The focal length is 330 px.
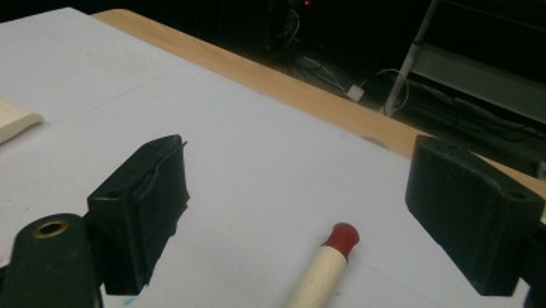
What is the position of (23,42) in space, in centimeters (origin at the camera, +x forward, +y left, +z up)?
(43.1, 33.7, 15.0)

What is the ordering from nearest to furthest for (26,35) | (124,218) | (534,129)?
(124,218), (26,35), (534,129)

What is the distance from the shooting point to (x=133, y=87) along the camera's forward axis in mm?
389

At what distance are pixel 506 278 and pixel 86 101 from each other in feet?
1.295

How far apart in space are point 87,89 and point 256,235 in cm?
27.1

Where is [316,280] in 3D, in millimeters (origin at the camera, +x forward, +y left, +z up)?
(218, -29, -83)

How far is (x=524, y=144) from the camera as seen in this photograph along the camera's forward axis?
161.3cm

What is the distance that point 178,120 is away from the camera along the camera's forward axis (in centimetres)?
35.5

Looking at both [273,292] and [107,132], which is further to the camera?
[107,132]

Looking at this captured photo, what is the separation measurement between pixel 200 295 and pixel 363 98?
1600mm

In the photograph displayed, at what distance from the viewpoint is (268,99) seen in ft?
1.334

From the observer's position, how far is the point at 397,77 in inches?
58.73

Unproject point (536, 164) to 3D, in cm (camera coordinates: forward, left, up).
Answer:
(151.3, -121.7, -4.8)

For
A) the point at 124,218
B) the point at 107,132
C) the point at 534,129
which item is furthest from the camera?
the point at 534,129

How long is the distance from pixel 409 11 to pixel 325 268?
146.6 cm

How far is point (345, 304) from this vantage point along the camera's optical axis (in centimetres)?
23.0

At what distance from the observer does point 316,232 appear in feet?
0.892

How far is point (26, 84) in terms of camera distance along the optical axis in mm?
366

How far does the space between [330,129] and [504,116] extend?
1680 millimetres

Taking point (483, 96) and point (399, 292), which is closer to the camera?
point (399, 292)

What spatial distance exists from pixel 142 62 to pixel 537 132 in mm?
1862

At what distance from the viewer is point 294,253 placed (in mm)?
255

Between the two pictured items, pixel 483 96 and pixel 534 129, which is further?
pixel 534 129
